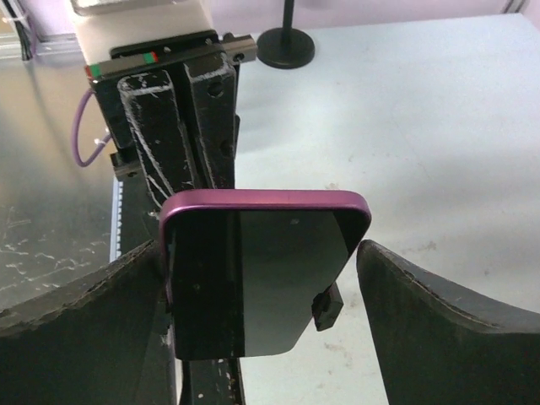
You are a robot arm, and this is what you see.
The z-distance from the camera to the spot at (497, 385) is 2.4 inches.
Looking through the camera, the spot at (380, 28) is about 29.4 inches away.
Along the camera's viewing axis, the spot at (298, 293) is 6.1 inches out.
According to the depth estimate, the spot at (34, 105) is 23.2 inches from the camera.
